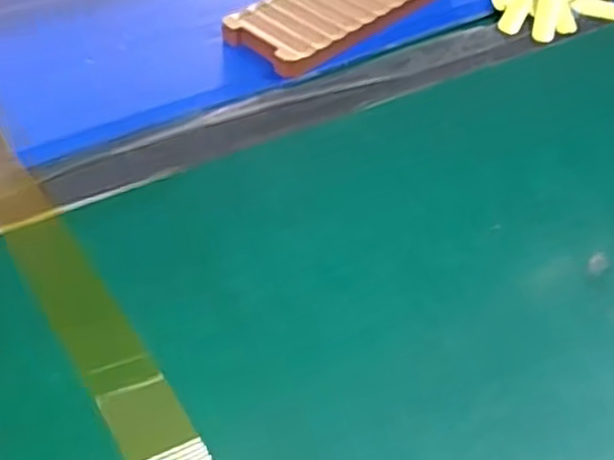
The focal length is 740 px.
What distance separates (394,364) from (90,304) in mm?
145

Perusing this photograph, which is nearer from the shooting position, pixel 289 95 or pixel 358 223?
pixel 358 223

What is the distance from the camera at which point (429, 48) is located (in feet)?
1.798

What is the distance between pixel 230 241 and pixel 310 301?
0.198 ft

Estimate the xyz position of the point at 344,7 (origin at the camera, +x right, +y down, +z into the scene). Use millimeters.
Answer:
(27, -165, 554)

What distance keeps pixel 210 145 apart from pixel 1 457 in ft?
0.722

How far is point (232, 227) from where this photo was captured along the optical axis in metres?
0.417

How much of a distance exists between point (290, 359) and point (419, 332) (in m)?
0.066

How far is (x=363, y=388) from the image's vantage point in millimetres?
349

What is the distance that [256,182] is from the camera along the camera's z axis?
44.2 cm

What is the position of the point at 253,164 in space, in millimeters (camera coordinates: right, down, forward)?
(-33, -40, 452)

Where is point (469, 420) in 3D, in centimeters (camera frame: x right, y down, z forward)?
(7.4, 8.7, 34.0)

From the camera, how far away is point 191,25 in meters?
0.563

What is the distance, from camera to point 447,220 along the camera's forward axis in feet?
1.398

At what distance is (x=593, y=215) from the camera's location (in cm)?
43.3

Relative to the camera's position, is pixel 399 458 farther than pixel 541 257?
No

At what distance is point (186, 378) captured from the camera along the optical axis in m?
0.337

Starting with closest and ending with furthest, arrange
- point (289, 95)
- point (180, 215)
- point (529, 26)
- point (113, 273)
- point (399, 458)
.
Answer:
point (399, 458)
point (113, 273)
point (180, 215)
point (289, 95)
point (529, 26)

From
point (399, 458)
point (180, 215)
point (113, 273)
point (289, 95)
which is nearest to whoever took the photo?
point (399, 458)

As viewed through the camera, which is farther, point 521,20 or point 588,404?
point 521,20

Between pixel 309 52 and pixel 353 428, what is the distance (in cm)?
28.0

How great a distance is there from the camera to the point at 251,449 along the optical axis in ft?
1.053

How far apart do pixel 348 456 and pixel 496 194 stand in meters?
0.193
